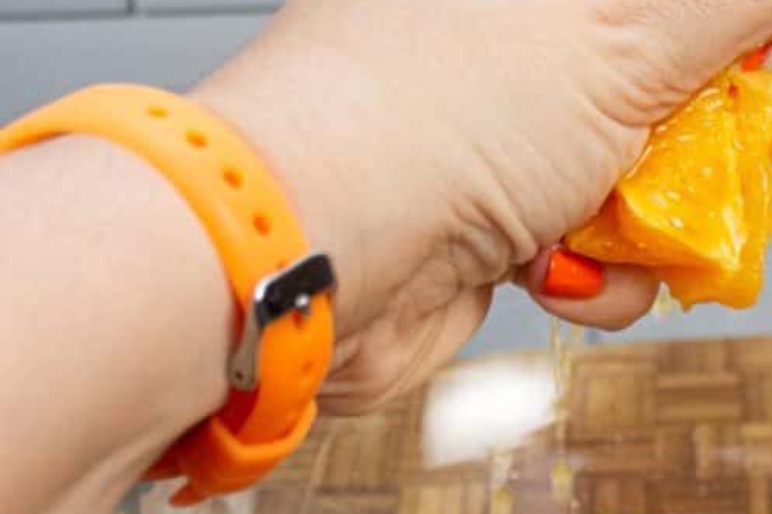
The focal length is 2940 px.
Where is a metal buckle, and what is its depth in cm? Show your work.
Pixel: (274, 306)
Endpoints: (230, 382), (320, 252)
Size in pixels = √((320 − 230)² + (382 − 252)²) = 158 px
Actual size ≈ 2.6 cm
Depth = focal length × actual size / size in pixels = 2940 × 2.6 / 158 = 48.4 cm
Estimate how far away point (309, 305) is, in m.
0.485
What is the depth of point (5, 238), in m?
0.452
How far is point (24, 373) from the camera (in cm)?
44.7
